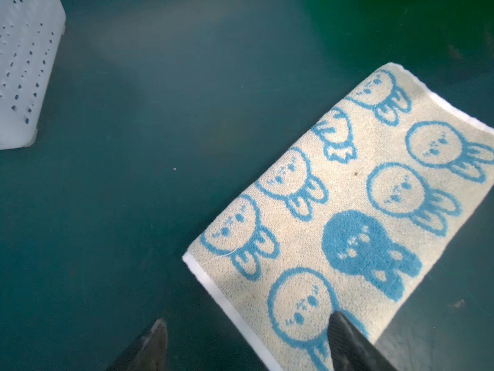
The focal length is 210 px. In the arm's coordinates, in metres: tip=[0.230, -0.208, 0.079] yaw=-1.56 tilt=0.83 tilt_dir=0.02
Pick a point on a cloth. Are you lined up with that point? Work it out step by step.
Cloth: at (333, 236)
Where the gripper would land if lowered vertically: (245, 307)
Error right in the image ≈ 0.071 m
Error up in the image ≈ 0.047 m
Image right, in the arm's axes = (cos(yaw), sin(yaw)) = (cos(-1.56), sin(-1.56)) = (0.011, -1.000)
Image up, in the arm's axes = (-sin(yaw), cos(yaw)) = (1.000, 0.011)
Move = error right × image right + error up × image up = 0.071 × (0.011, -1.000) + 0.047 × (1.000, 0.011) = (0.048, -0.070) m
Goal = tip + move = (0.230, -0.208) + (0.048, -0.070) = (0.278, -0.278) m
Length of the move = √(0.048² + (-0.070)²) = 0.085 m
Lined up (within 0.02 m)? 0.085 ≥ 0.02, so no
